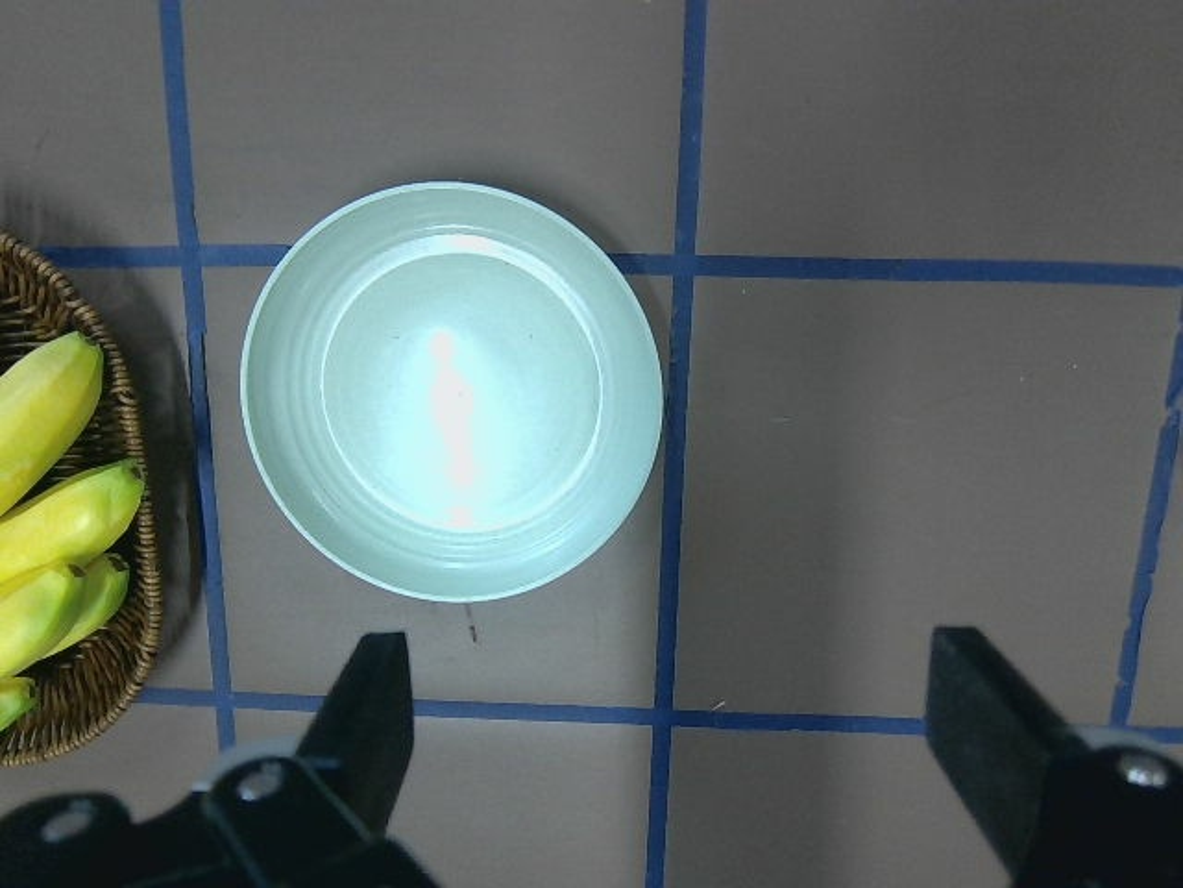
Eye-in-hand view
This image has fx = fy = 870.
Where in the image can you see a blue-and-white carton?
can't see any blue-and-white carton
Is there a pale mint-green plate in view?
yes
